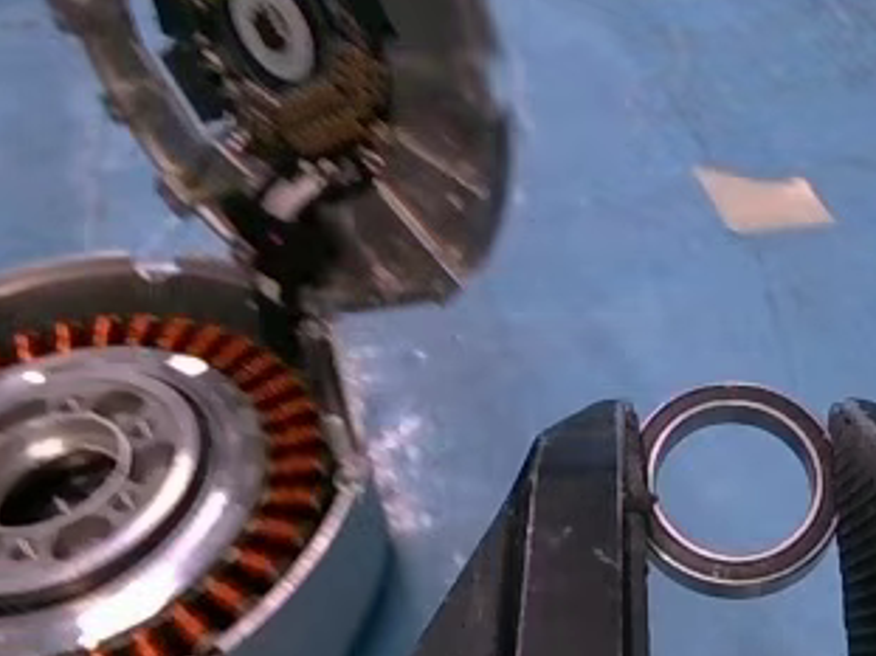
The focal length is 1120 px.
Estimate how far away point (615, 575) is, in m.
0.073
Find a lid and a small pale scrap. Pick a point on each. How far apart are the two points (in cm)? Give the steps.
Lid: pixel (308, 102), depth ≈ 16.0 cm
Small pale scrap: pixel (753, 206), depth ≈ 26.6 cm
Difference across the image ≈ 7.8 cm
Depth difference = 26.6 - 16.0 = 10.6 cm
Total distance = √(difference across the image² + depth difference²) = √(7.8² + 10.6²) = 13.2 cm
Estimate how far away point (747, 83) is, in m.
0.311
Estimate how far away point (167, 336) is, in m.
0.187
